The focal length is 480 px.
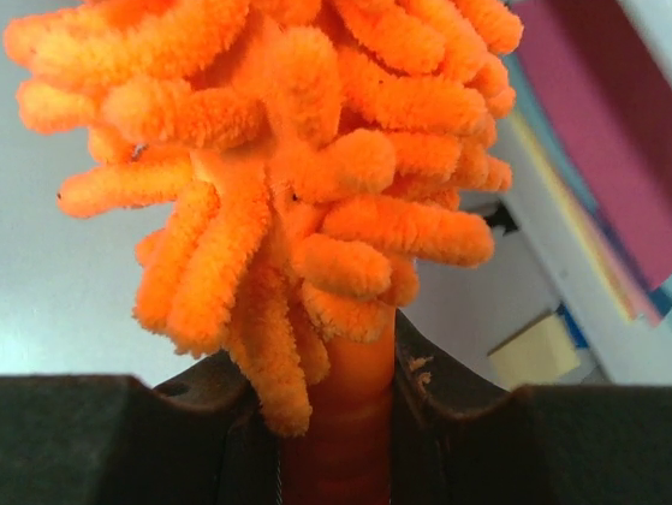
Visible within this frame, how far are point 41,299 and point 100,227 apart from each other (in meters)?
0.060

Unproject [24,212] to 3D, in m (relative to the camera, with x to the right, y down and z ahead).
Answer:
(-0.212, -0.028, 0.325)

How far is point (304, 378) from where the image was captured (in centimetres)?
8.0

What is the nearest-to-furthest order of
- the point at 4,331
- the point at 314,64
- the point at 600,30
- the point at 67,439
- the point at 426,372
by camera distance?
the point at 67,439 < the point at 314,64 < the point at 426,372 < the point at 4,331 < the point at 600,30

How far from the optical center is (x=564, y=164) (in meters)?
0.301

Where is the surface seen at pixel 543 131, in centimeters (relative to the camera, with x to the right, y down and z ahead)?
(13.3, -7.7, 30.1)

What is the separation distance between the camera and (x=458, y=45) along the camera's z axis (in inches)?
2.89

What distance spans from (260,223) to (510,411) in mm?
47

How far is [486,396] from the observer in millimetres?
77

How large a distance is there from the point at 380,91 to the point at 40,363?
0.325 metres

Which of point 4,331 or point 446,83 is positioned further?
point 4,331

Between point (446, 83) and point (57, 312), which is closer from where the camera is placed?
point (446, 83)

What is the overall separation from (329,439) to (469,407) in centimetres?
5.9

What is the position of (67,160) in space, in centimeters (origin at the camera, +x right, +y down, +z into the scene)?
(-19.1, -6.6, 34.0)

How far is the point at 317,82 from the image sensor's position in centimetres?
6.3

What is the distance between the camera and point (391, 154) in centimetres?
6.8

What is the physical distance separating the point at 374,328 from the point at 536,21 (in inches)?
12.24

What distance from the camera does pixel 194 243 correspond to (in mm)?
72

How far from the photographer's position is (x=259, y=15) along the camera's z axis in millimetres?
65

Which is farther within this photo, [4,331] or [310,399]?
[4,331]

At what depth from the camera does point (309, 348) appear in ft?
0.269

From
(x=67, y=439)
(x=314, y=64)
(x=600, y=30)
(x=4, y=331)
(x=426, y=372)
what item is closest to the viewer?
(x=67, y=439)

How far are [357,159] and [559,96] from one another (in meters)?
0.293
